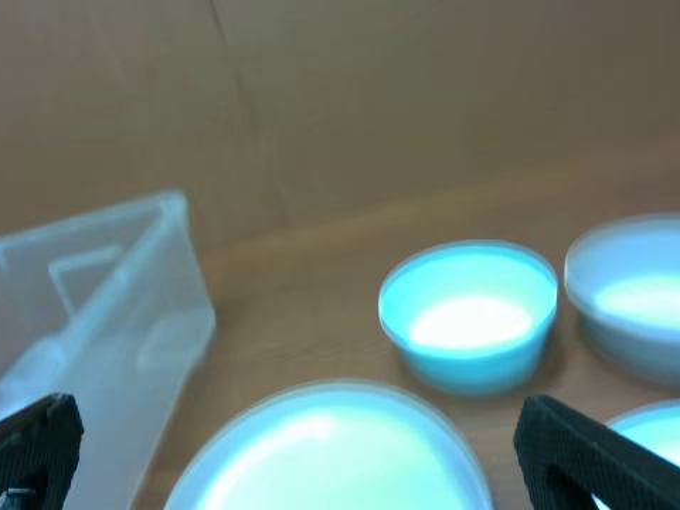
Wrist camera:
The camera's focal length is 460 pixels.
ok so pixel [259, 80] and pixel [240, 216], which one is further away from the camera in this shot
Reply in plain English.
That's pixel [240, 216].

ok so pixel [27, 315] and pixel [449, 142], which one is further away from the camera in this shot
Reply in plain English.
That's pixel [449, 142].

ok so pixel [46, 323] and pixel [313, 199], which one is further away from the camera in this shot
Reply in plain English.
That's pixel [313, 199].

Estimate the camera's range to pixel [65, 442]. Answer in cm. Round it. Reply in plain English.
About 9 centimetres from the camera.

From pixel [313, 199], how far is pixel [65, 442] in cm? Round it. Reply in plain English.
Straight line: 54 centimetres.

